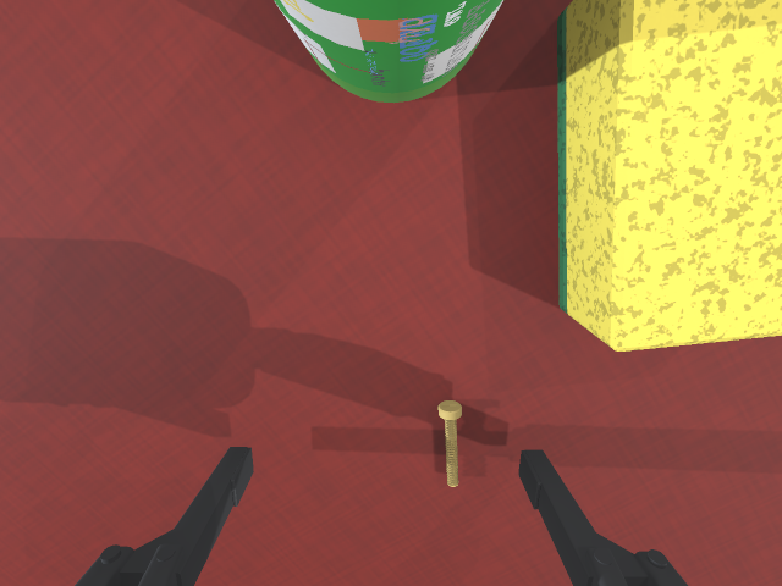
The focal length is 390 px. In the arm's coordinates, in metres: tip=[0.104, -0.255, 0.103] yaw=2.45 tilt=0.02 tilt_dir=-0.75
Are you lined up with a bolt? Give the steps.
Bolt: pixel (450, 434)
Spot straight below the gripper: (387, 439)
Error right in the image ~ 0.026 m
Error up in the image ~ 0.009 m
Image right, in the arm's axes = (cos(yaw), sin(yaw)) = (cos(2.45), sin(2.45)) = (-0.770, 0.638)
Image up, in the arm's axes = (-sin(yaw), cos(yaw)) = (-0.638, -0.770)
Move = error right * image right + error up * image up = 0.026 * (-0.770, 0.638) + 0.009 * (-0.638, -0.770) = (-0.026, 0.010) m
New position = tip + move = (0.104, -0.255) + (-0.026, 0.010) = (0.078, -0.245) m
Length of the move = sqrt((-0.026)**2 + 0.010**2) = 0.028 m
Lined up (within 0.02 m)? 0.028 >= 0.02, so no
